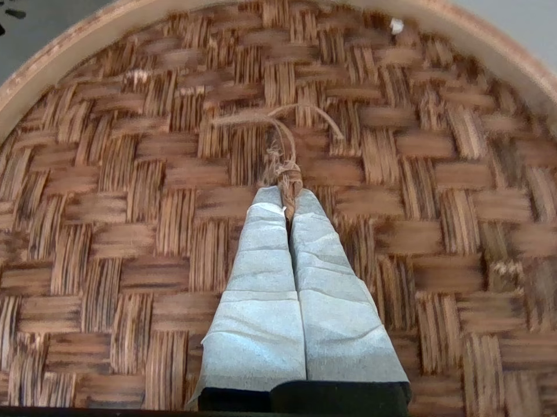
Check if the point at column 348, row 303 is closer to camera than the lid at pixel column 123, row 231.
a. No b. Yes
b. Yes
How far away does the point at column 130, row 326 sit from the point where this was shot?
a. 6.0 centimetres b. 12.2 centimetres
b. 12.2 centimetres
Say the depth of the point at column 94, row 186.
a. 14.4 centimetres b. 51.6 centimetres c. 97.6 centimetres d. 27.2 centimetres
a. 14.4 centimetres
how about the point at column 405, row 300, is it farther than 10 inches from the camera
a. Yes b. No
b. No
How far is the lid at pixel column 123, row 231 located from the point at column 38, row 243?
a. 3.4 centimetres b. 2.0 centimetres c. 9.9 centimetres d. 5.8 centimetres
a. 3.4 centimetres
